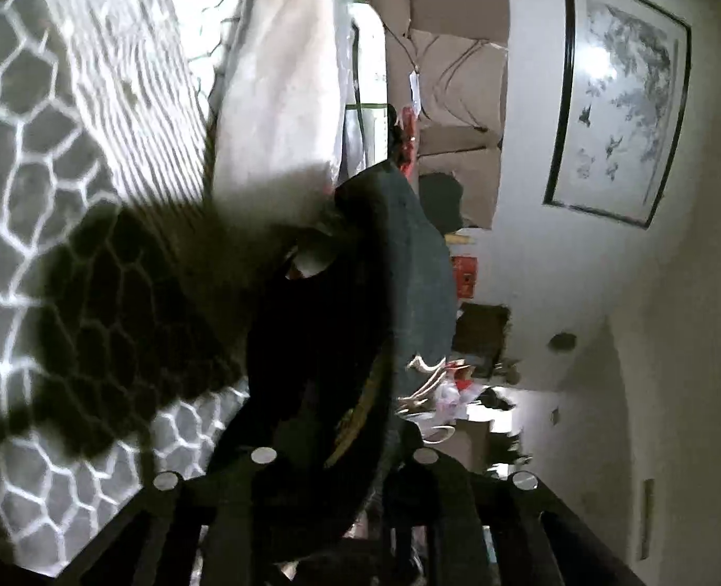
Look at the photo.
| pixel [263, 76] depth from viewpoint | 18.0 centimetres |
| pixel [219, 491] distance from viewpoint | 6.7 centimetres |
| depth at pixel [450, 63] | 116.4 centimetres |
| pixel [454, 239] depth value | 221.2 centimetres |
